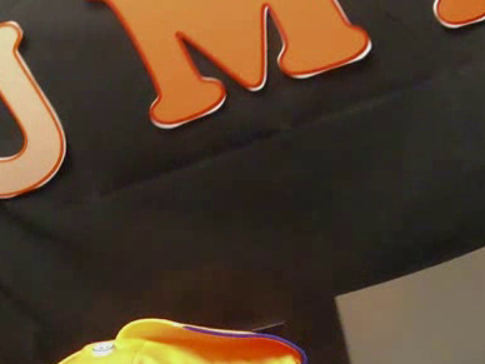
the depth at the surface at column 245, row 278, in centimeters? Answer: 76.2
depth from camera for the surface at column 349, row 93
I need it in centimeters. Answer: 62.5
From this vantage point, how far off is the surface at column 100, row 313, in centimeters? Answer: 80.4
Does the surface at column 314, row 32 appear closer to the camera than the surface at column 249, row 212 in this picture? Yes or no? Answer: yes
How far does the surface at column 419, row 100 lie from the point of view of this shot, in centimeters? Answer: 63.2
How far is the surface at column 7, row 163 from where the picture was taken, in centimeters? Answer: 64.6
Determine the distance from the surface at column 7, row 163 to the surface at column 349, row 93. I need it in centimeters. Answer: 60.2
